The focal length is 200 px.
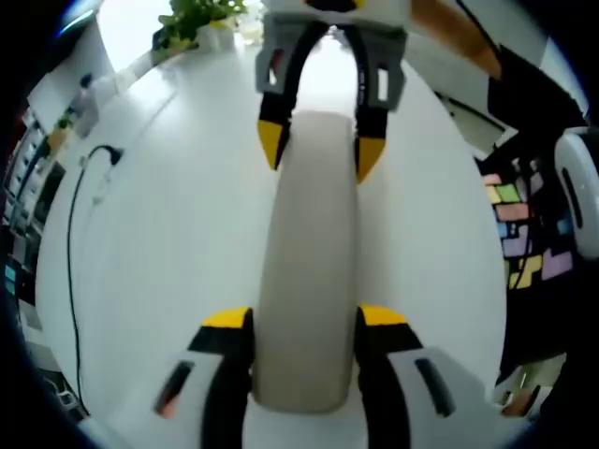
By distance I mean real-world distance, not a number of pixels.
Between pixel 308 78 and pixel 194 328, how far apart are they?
15.30 inches

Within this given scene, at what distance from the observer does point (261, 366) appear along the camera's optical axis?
79 millimetres

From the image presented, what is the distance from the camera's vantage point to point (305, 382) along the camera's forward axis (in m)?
0.075

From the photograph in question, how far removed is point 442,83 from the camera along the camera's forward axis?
4.163ft

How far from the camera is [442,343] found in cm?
11.2

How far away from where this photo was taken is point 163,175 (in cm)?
19.6

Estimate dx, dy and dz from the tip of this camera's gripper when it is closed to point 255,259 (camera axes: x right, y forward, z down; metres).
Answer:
(-0.036, 0.026, -0.020)

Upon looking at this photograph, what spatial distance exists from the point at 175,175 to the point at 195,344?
202mm

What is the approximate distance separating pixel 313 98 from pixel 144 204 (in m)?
0.268

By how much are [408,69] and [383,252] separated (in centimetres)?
49.6

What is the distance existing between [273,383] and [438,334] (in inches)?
5.36

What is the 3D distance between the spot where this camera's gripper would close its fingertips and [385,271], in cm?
6.9

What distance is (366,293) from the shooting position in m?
0.136

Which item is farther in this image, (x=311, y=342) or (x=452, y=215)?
(x=452, y=215)

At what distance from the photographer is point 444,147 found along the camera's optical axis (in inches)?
8.04

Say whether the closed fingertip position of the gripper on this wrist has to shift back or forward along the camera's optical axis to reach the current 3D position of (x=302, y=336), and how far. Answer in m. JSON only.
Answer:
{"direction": "back", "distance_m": 0.037}

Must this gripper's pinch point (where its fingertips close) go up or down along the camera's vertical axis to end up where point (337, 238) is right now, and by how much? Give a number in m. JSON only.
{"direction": "up", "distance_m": 0.041}

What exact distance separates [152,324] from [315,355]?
0.158 meters

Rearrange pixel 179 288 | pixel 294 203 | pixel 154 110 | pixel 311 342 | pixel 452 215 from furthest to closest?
pixel 154 110 > pixel 452 215 > pixel 179 288 > pixel 294 203 > pixel 311 342

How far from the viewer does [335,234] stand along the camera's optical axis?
11.0 centimetres

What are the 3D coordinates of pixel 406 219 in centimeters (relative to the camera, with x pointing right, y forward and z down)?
(9.3, 16.2, -0.2)

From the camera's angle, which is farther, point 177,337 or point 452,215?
point 452,215

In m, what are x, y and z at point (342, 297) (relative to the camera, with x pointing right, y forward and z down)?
(0.019, 0.096, 0.040)

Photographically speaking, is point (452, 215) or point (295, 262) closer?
point (295, 262)

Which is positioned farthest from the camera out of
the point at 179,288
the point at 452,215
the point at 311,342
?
the point at 452,215

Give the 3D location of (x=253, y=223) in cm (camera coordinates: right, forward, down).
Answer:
(-4.4, 16.4, 0.1)

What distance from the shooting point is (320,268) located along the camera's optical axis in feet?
0.335
